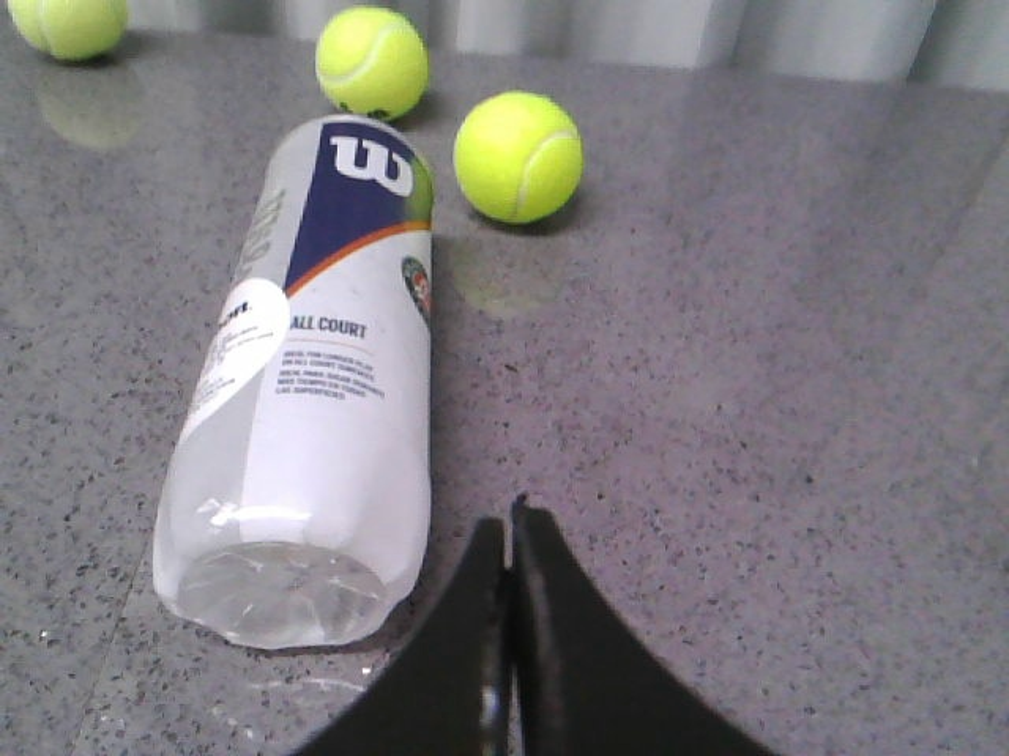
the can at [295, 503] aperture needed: 7.0 cm.
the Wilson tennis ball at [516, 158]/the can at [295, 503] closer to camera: The can.
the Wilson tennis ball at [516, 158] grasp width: 6.5 cm.
